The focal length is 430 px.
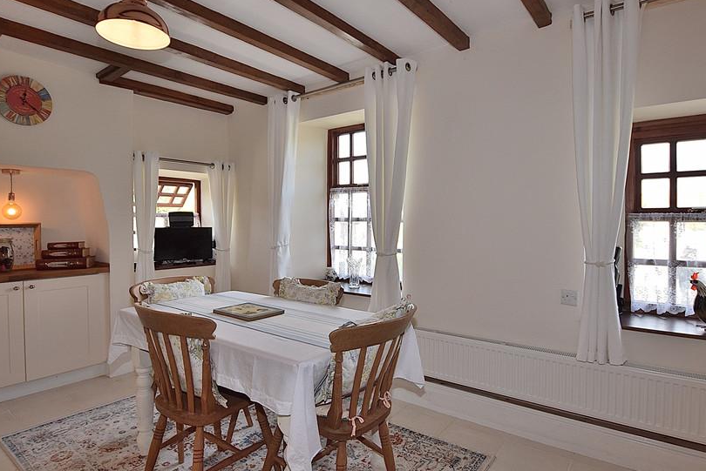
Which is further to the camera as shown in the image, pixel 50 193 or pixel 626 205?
pixel 50 193

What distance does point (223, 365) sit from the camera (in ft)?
6.84

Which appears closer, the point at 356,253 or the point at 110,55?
the point at 110,55

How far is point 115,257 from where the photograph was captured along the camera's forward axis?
4.02 m

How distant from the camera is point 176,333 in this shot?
1.93 metres

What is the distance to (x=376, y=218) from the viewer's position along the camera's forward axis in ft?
11.7

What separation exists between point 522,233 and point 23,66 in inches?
159

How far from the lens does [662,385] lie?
2.41 meters

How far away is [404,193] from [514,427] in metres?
1.85

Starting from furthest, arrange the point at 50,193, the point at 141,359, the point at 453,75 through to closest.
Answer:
the point at 50,193 → the point at 453,75 → the point at 141,359

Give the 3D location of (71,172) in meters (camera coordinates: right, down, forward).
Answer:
(-2.52, -0.56, 3.84)

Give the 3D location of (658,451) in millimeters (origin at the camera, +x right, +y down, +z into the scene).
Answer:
(1702, 1202, 2453)

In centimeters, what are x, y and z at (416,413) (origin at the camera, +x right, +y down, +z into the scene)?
(47, 133, 327)

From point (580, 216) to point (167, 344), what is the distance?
8.10ft

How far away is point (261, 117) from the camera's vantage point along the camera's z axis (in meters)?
4.71

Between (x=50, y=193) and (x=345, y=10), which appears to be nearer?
(x=345, y=10)

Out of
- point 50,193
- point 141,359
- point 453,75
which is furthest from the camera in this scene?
point 50,193

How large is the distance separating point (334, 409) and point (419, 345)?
1.59m

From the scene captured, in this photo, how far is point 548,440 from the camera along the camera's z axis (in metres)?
2.80

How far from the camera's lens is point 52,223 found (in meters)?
4.15

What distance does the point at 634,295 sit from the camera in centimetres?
292

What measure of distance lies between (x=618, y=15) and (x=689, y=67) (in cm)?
49

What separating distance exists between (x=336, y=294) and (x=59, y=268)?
8.76 ft
